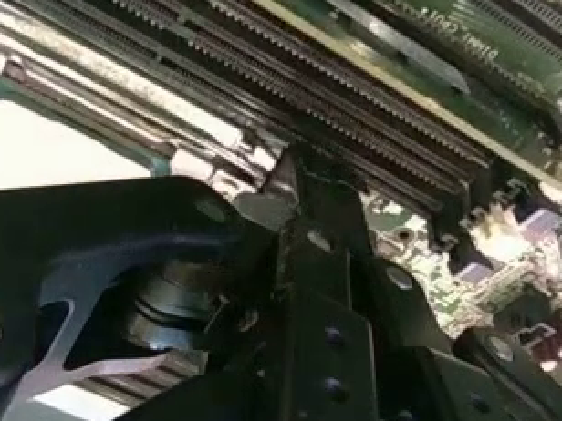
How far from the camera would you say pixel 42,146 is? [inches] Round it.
6 in.
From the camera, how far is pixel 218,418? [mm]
79 mm.
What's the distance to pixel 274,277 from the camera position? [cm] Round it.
11 cm.
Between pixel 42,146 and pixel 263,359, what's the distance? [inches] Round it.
4 in.
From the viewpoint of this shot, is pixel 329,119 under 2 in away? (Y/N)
N.
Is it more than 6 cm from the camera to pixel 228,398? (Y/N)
Y.
